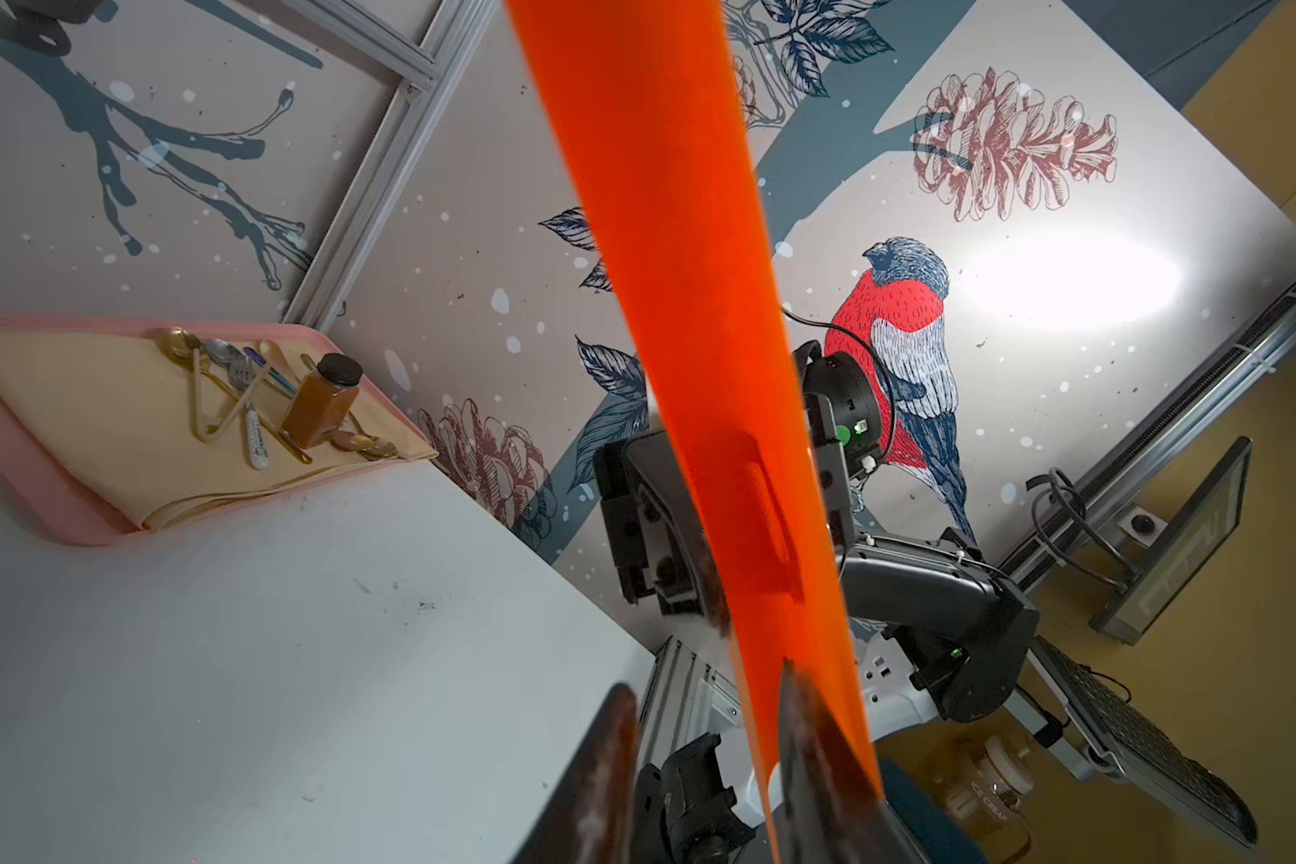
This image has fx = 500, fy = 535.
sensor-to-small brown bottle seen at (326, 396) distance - 58.3 cm
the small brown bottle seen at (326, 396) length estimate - 11.6 cm
